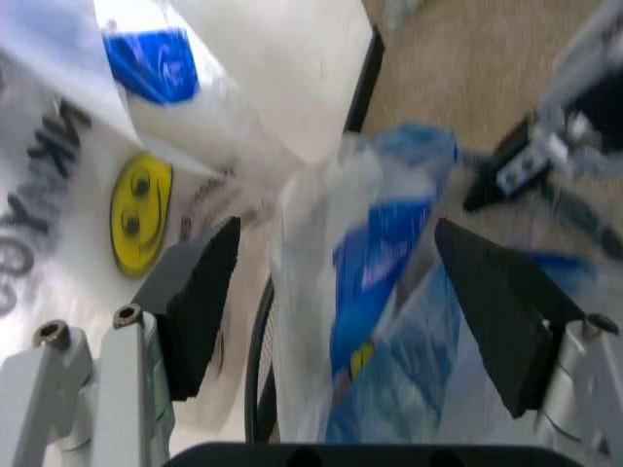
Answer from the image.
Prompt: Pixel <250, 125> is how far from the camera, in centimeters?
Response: About 34.9 centimeters.

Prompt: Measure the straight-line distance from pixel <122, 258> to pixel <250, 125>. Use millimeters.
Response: ~167 millimeters

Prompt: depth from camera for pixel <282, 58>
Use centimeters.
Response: 50.9 centimeters, roughly.

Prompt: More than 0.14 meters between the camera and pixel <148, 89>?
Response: yes

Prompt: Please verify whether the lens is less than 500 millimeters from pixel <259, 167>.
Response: yes

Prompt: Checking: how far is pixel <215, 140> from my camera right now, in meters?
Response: Approximately 0.341 meters.

